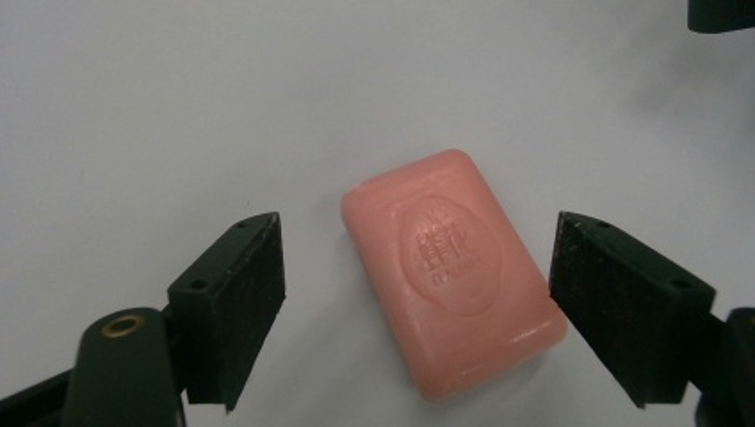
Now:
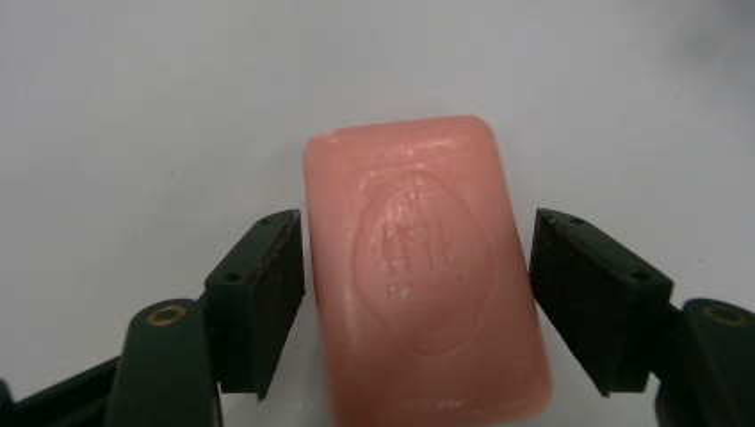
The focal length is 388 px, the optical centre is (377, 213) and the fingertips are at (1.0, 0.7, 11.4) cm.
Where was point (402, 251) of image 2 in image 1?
[435, 251]
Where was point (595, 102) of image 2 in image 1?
[567, 141]
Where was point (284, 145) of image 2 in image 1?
[322, 200]
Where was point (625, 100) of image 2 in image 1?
[593, 139]
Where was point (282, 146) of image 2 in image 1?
[321, 201]
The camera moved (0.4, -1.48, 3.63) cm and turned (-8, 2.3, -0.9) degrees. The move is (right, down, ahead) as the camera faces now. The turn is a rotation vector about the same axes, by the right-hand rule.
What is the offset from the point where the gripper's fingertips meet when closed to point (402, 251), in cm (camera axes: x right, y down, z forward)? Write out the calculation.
Same point in image 1: (435, 251)
Lens distortion: small
With the camera's turn undone = (435, 251) rotated by (8, -2.3, 0.9) degrees = (419, 197)
Disparity in y = 197 - 251 = -54 px
Pixels from centre = 197 - 213 = -16 px
Depth = (focal length · move down - pixels from centre · move ahead) / disparity = (388 · (-1.48) - (-16) · 3.63) / (-54) = (-574.24 - (-58.08)) / (-54) = -516.16 / (-54) = 9.6 cm
Right of the camera = (x - centre x) · depth / focal length = (402 - 377) · 9.6 / 388 = 0.6 cm
Down from the camera = (y - centre y) · depth / focal length = (251 - 213) · 9.6 / 388 = 0.9 cm
From the fingertips = (right, down, depth) - fingertips = (0.6, 0.9, 9.6) - (1.0, 0.7, 11.4) = (-0.4, 0.2, -1.8) cm
Between the fingers? yes
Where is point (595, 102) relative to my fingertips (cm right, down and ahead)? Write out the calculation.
Same point in image 1: (567, 141)
Lens distortion: small
With the camera's turn undone = (567, 141) rotated by (8, -2.3, 0.9) degrees = (556, 88)
Disparity in x = 556 - 595 = -39 px
Pixels from centre = 556 - 377 = 179 px
Depth = (focal length · move right - pixels from centre · move ahead) / disparity = (388 · 0.4 - 179 · 3.63) / (-39) = (155.2 - 649.77) / (-39) = -494.57 / (-39) = 12.7 cm
Right of the camera = (x - centre x) · depth / focal length = (595 - 377) · 12.7 / 388 = 7.1 cm
Down from the camera = (y - centre y) · depth / focal length = (102 - 213) · 12.7 / 388 = -3.6 cm
From the fingertips = (right, down, depth) - fingertips = (7.1, -3.6, 12.7) - (1.0, 0.7, 11.4) = (6.1, -4.3, 1.3) cm
Between the fingers? no
